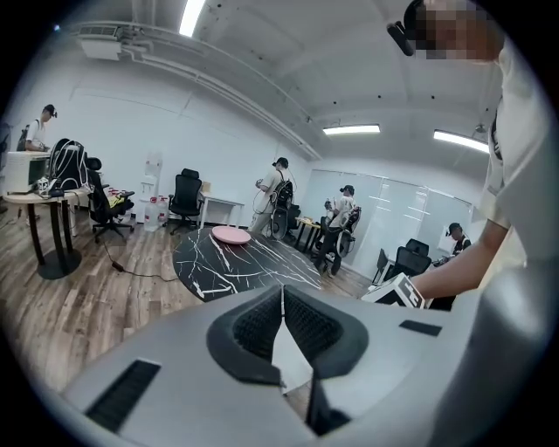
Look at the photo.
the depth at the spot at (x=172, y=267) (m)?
around 1.193 metres
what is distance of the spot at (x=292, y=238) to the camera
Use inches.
around 149.1 inches
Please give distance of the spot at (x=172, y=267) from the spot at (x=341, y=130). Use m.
around 3.498 metres
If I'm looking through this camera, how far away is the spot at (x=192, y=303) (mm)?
around 918 millimetres
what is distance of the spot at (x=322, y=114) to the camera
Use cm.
around 263.2 centimetres
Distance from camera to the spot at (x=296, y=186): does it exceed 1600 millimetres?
yes
